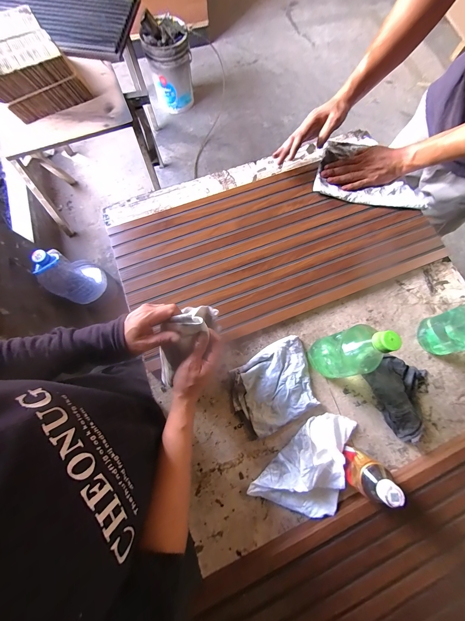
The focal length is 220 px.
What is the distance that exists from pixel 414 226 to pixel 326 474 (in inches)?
24.30

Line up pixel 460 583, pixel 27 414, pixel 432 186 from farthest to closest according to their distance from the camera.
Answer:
1. pixel 432 186
2. pixel 460 583
3. pixel 27 414

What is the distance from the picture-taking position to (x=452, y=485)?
421 mm

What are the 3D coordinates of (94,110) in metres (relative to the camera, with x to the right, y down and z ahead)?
(-0.630, -0.912, 1.020)

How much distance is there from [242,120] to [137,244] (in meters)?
1.859

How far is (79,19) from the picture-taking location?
1112mm

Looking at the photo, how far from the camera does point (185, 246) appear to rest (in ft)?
1.823

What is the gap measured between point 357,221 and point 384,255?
110 mm

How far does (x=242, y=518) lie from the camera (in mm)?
433

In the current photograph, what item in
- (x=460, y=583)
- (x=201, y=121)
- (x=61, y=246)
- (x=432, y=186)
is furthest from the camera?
(x=201, y=121)

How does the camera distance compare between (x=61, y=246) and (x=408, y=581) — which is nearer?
(x=408, y=581)

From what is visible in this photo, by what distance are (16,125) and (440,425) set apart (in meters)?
1.783

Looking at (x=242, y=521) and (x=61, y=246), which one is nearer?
(x=242, y=521)

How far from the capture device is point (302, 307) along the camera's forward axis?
1.679 ft

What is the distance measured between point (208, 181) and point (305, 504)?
777 millimetres

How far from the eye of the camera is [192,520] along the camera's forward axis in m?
0.431

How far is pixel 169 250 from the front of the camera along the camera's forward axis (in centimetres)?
55.3

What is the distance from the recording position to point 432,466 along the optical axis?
1.395ft

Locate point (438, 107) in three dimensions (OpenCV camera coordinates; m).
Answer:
(0.614, -0.601, 0.665)

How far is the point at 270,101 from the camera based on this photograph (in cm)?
182.8

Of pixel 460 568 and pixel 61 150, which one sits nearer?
pixel 460 568

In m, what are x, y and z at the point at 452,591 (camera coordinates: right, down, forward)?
(0.379, 0.484, 0.386)

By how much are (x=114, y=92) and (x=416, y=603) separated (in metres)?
1.833
